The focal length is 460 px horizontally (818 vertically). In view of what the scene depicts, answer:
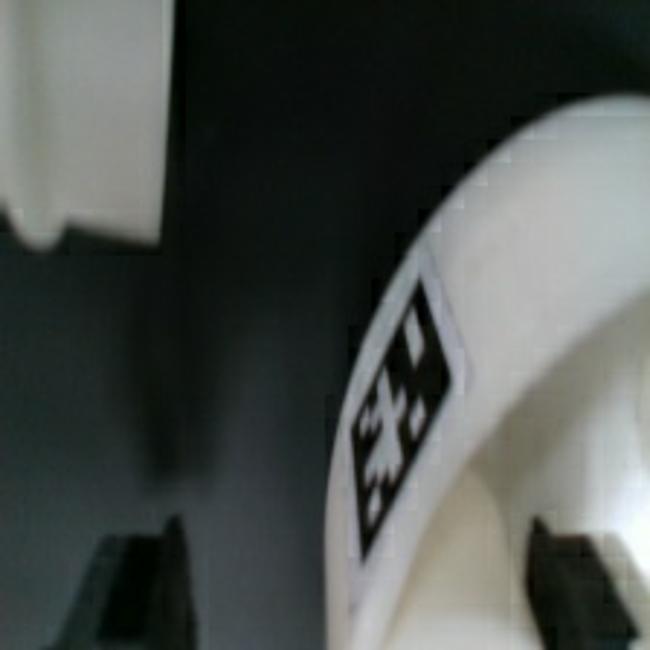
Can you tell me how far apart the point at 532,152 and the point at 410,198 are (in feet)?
0.069

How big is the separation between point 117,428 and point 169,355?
0.014 m

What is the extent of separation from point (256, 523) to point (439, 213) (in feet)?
0.168

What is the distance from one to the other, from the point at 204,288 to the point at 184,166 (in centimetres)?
1.3

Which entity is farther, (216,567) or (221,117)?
(216,567)

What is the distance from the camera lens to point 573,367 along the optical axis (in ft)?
0.298

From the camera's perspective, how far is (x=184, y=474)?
93mm

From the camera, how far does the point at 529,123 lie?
8.1cm

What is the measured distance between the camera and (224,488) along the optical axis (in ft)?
0.307

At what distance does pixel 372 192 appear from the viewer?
8.1 cm

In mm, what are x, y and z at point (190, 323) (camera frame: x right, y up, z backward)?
(-26, 0, -86)

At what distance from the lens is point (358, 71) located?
77 mm

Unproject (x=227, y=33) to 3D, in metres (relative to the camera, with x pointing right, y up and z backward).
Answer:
(-0.017, 0.026, -0.075)

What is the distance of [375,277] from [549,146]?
0.106 feet

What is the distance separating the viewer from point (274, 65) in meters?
0.076

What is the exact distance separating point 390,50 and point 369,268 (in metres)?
0.022

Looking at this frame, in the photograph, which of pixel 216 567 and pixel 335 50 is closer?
pixel 335 50

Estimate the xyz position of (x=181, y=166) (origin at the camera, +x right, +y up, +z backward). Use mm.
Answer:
(-26, 15, -79)

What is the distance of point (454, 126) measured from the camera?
80 mm

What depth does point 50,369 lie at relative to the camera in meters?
0.085
